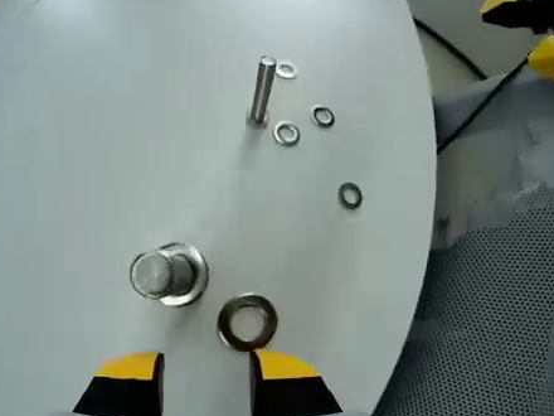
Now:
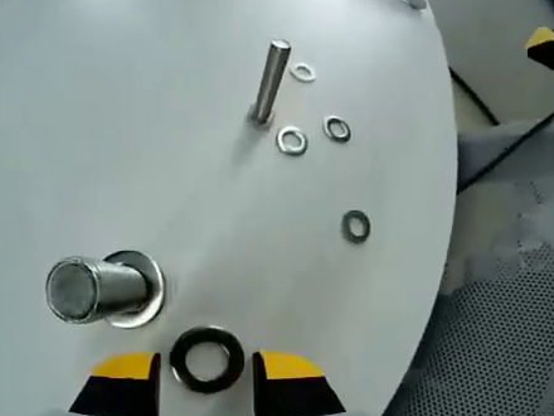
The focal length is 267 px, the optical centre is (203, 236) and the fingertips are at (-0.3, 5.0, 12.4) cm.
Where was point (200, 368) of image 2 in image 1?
[242, 329]
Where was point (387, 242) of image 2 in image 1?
[377, 206]
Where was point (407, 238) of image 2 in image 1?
[395, 200]
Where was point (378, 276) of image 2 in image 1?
[374, 236]
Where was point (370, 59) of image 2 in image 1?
[343, 45]
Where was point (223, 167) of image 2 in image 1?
[233, 164]
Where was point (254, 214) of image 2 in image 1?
[265, 199]
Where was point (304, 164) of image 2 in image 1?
[299, 151]
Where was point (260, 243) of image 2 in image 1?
[273, 222]
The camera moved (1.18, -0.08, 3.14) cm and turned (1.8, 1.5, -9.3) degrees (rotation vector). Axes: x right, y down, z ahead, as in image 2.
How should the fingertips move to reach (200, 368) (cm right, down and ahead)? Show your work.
Same point in image 1: (242, 329)
Lens distortion: too large to triangulate
Depth ~ 12.3 cm
Right of the camera ~ -0.2 cm
Down from the camera ~ 6.6 cm
Offset = (right, down, depth) - fingertips = (-0.2, 6.6, 12.3) - (-0.3, 5.0, 12.4) = (0.1, 1.6, -0.1) cm
Between the fingers? maybe
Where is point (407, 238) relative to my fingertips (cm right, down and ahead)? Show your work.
Same point in image 1: (395, 200)
Lens distortion: significant, but it mostly cancels in the depth
Corrected for the turn = (395, 200) rotated by (-1.8, -1.5, 9.3) degrees = (387, 239)
Shift in x = 387 - 407 = -20 px
Pixels from centre = 387 - 203 = 184 px
Depth = (focal length * move right - pixels from centre * move ahead) / shift = (267 * 1.18 - 184 * 3.14) / (-20) = (315.06 - 577.76) / (-20) = -262.7 / (-20) = 13.1 cm
Right of the camera ~ 12.7 cm
Down from the camera ~ 0.2 cm
Offset = (right, down, depth) - fingertips = (12.7, 0.2, 13.1) - (-0.3, 5.0, 12.4) = (13.0, -4.8, 0.7) cm
Between the fingers? no
